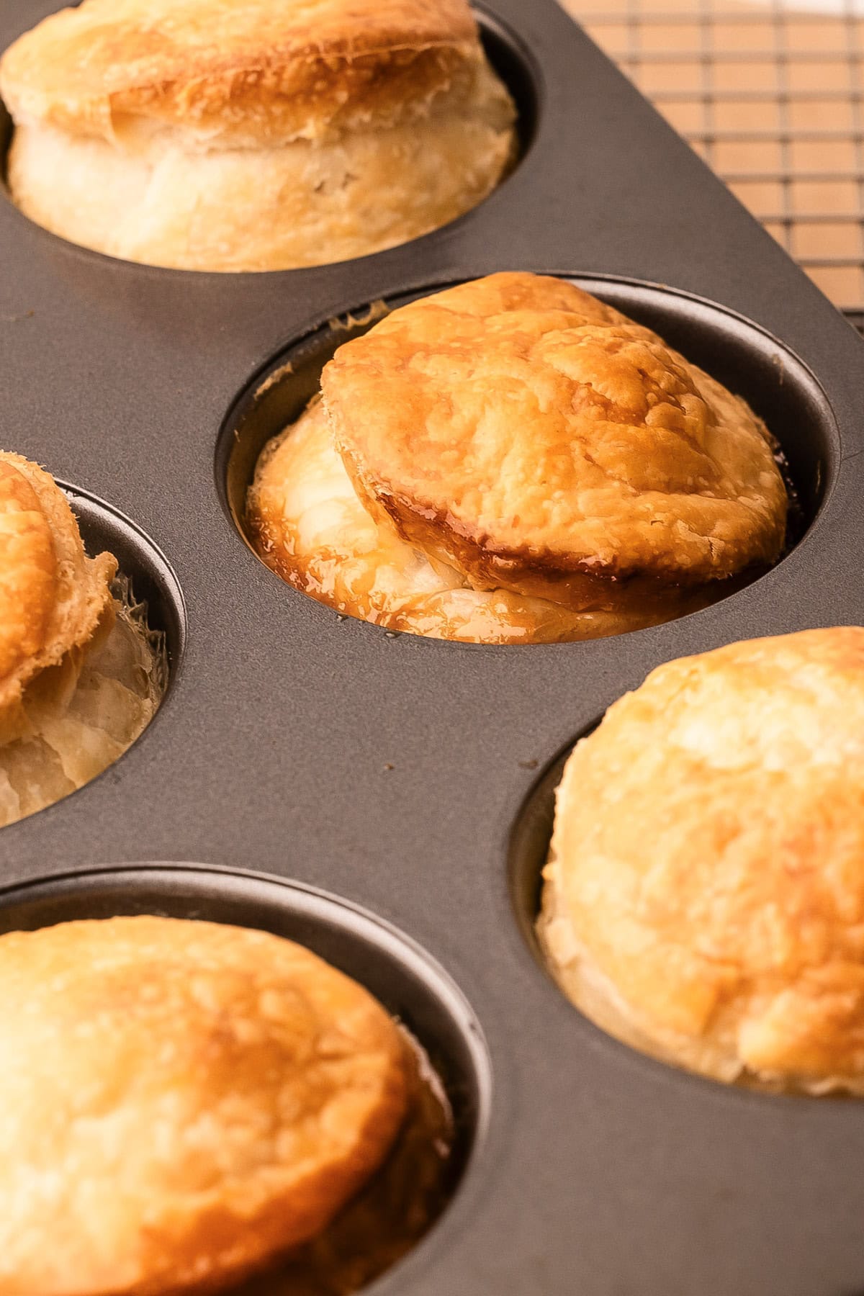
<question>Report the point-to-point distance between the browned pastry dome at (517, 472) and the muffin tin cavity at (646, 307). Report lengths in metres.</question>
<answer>0.053</answer>
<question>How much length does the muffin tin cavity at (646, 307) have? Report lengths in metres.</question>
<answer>0.074</answer>
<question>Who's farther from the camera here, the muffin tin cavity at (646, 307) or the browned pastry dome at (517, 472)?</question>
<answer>muffin tin cavity</answer>
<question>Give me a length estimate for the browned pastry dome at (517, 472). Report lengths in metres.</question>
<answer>0.060</answer>
